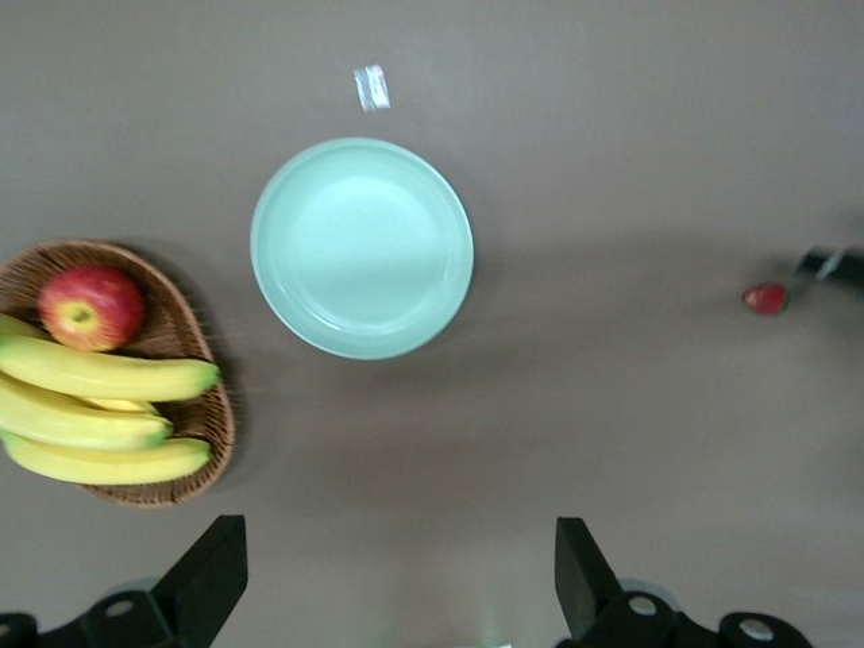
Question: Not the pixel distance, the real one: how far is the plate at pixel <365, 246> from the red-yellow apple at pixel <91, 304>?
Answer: Looks like 23.8 centimetres.

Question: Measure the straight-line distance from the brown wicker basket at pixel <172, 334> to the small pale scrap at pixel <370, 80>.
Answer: I'd say 30.5 centimetres.

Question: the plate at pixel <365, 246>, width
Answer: I'd estimate 20.0 centimetres.

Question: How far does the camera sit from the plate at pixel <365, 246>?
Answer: It's 48.7 centimetres away.

